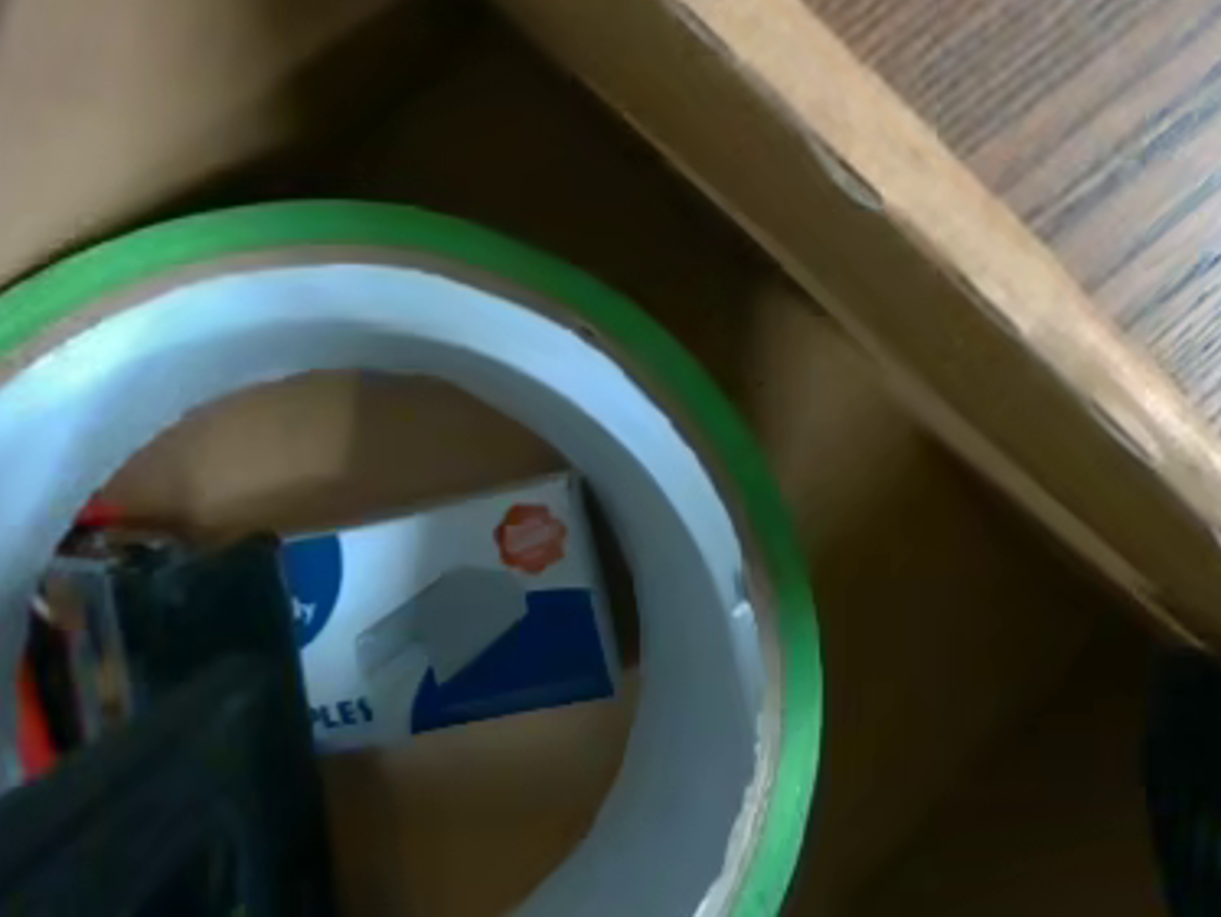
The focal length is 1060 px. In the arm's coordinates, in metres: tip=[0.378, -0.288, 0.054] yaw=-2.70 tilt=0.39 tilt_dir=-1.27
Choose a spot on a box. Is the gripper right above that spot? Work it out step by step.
Box: pixel (448, 595)
Where the gripper would land: (714, 666)
Gap right in the picture: about -0.030 m
Gap up in the picture: about -0.001 m
Picture right, in the arm's axes = (cos(yaw), sin(yaw)) = (cos(-2.70), sin(-2.70)) = (-0.904, -0.427)
Picture up, in the arm's axes = (-sin(yaw), cos(yaw)) = (0.427, -0.904)
Move = gap right * picture right + gap up * picture up = -0.030 * (-0.904, -0.427) + (-0.001) * (0.427, -0.904) = (0.027, 0.014) m
Goal = tip + move = (0.378, -0.288) + (0.027, 0.014) = (0.405, -0.274) m
Distance to move = sqrt(0.027^2 + 0.014^2) = 0.030 m
Lined up (within 0.02 m)? 0.030 >= 0.02, so no
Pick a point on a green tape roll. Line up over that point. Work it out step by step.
Green tape roll: pixel (151, 259)
Where the gripper would land: (714, 666)
Gap right in the picture: about -0.051 m
Gap up in the picture: about 0.040 m
Picture right, in the arm's axes = (cos(yaw), sin(yaw)) = (cos(-2.70), sin(-2.70)) = (-0.904, -0.427)
Picture up, in the arm's axes = (-sin(yaw), cos(yaw)) = (0.427, -0.904)
Move = gap right * picture right + gap up * picture up = -0.051 * (-0.904, -0.427) + 0.040 * (0.427, -0.904) = (0.063, -0.014) m
Goal = tip + move = (0.378, -0.288) + (0.063, -0.014) = (0.441, -0.302) m
Distance to move = sqrt(0.063^2 + (-0.014)^2) = 0.065 m
Lined up before the move (within 0.02 m)? 0.065 >= 0.02, so no
